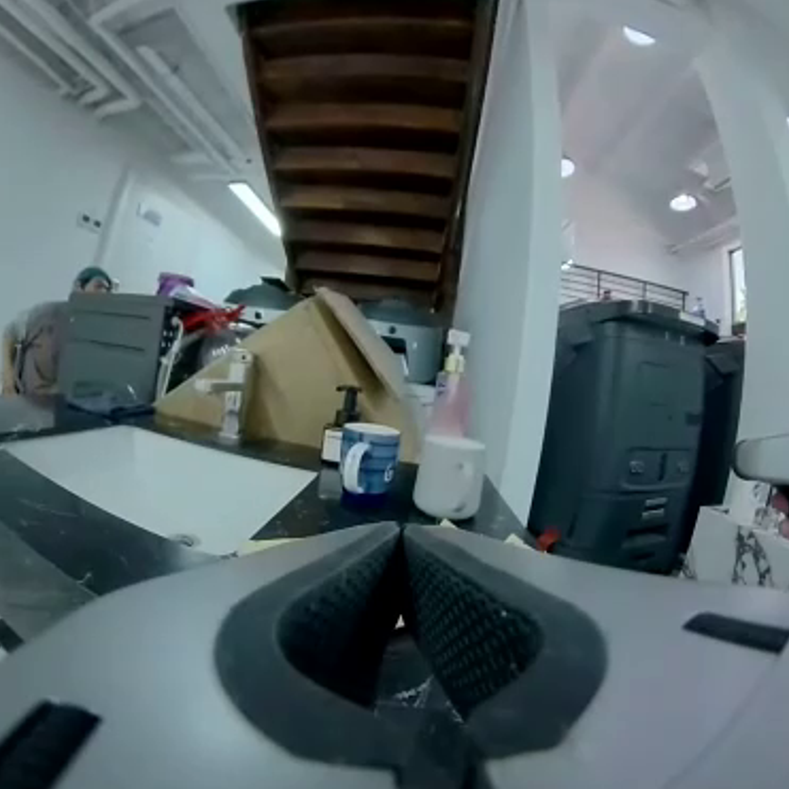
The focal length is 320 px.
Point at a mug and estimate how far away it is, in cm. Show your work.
Pixel: (449, 479)
Edges: (419, 471), (482, 484)
Span in the image = sqrt((482 - 419)^2 + (484 - 471)^2) = 64 px
True span: about 7.7 cm
Depth = focal length * true span / span in the image = 320 * 7.7 / 64 = 38.5 cm
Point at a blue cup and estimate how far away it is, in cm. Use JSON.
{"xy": [371, 449], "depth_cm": 37.6}
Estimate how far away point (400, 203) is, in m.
1.961
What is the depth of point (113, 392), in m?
0.783
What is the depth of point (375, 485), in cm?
38.2
